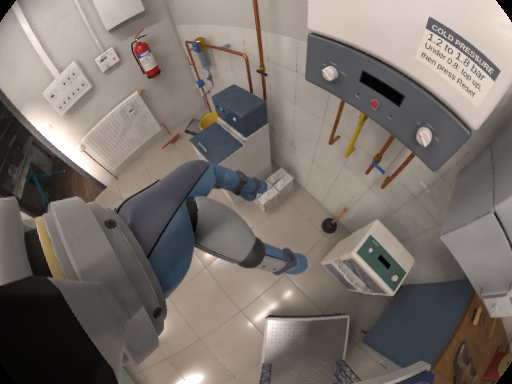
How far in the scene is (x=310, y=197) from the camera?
5.148 feet

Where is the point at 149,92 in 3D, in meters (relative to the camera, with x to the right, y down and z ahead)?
(-1.153, -1.077, 1.573)

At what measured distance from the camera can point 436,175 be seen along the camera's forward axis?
486 mm

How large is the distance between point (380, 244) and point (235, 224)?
0.92 metres

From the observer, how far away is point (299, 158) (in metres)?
1.34

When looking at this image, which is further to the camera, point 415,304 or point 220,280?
point 220,280

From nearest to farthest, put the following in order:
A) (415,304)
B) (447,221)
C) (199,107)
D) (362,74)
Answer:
(362,74) → (447,221) → (415,304) → (199,107)

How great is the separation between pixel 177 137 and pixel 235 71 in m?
1.21

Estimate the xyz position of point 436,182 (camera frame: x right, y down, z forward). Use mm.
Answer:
(738, -39, 500)

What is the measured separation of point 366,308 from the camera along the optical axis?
1.10m

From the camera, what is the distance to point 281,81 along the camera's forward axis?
2.963ft

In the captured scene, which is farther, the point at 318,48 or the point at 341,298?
the point at 341,298

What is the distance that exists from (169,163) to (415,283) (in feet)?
8.61

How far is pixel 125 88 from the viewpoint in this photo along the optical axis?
133.9cm

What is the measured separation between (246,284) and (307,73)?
139.0 centimetres

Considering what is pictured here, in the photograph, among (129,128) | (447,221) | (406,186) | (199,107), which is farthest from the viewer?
(199,107)

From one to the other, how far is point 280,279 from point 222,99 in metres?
1.32

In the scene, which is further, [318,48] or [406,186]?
[406,186]

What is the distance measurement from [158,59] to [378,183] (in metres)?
2.17

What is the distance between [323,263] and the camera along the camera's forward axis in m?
1.23

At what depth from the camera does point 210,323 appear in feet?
3.91

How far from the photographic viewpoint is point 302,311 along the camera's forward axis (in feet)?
3.86

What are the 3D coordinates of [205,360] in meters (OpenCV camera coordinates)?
(-0.417, 1.390, 1.038)
